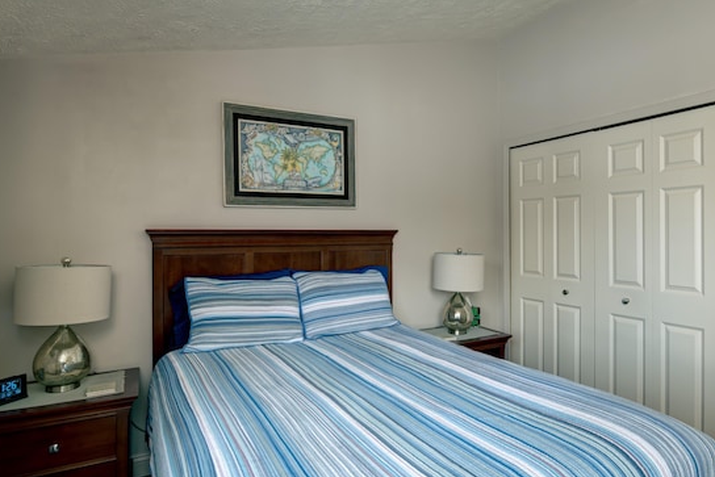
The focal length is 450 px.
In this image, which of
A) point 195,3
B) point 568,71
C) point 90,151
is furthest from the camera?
point 568,71

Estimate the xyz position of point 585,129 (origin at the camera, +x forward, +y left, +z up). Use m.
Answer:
(2.83, -1.49, 0.71)

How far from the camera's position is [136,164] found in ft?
8.08

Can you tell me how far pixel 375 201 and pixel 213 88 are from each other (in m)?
1.25

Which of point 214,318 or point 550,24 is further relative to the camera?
point 550,24

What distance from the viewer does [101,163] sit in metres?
2.39

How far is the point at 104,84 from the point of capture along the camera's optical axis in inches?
94.3

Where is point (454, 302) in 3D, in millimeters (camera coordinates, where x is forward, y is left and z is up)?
(3157, -693, -460)

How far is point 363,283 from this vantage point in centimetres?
276

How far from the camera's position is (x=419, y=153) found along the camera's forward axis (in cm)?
329

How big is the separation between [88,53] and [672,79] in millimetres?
3094

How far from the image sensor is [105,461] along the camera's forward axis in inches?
78.8

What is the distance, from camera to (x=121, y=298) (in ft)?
8.00

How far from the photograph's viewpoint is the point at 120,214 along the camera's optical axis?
2.42 m

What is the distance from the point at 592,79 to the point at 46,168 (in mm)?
3170

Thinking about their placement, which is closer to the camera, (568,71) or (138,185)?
(138,185)

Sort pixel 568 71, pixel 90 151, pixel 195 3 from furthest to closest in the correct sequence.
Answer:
pixel 568 71
pixel 90 151
pixel 195 3

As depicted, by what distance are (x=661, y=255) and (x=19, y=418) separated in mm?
3154

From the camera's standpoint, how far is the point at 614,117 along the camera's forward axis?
8.69 ft

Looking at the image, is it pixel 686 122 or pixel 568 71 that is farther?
pixel 568 71

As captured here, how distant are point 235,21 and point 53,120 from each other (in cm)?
103

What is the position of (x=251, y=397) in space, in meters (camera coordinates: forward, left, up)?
(1.58, 0.37, -0.55)

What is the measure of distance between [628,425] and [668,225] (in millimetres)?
1562
